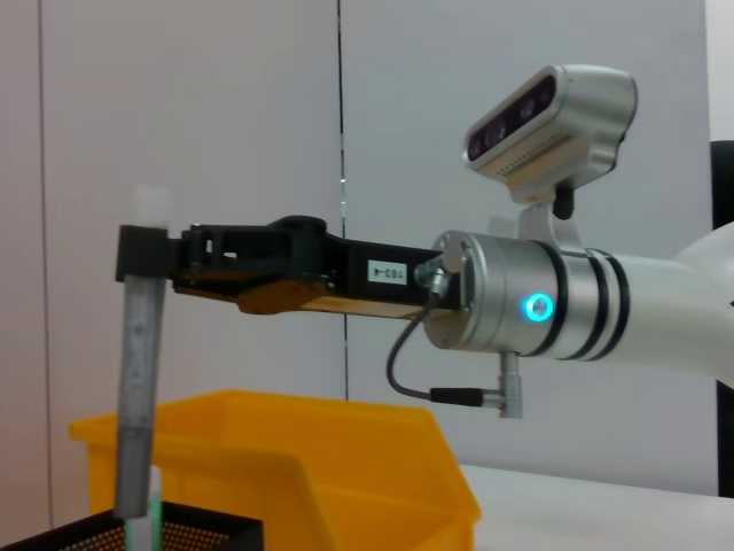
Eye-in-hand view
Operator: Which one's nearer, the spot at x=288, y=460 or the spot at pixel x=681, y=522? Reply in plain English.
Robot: Of the spot at pixel x=681, y=522 and the spot at x=288, y=460, the one nearer the lens is the spot at x=288, y=460.
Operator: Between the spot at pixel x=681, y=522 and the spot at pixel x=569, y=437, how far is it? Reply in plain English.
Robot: The distance separating the spot at pixel x=569, y=437 and the spot at pixel x=681, y=522 is roughly 0.164 m.
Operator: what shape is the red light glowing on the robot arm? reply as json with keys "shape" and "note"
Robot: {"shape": "ring", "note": "the light is actually cyan blue, not red"}
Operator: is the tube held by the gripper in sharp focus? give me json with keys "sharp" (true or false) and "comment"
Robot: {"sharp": false, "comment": "the tube looks soft and a bit blurry"}
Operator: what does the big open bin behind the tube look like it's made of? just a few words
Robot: probably plastic
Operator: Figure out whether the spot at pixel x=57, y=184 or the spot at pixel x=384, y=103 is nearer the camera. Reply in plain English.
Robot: In this photo, of the spot at pixel x=384, y=103 and the spot at pixel x=57, y=184, the one closer to the camera is the spot at pixel x=57, y=184.
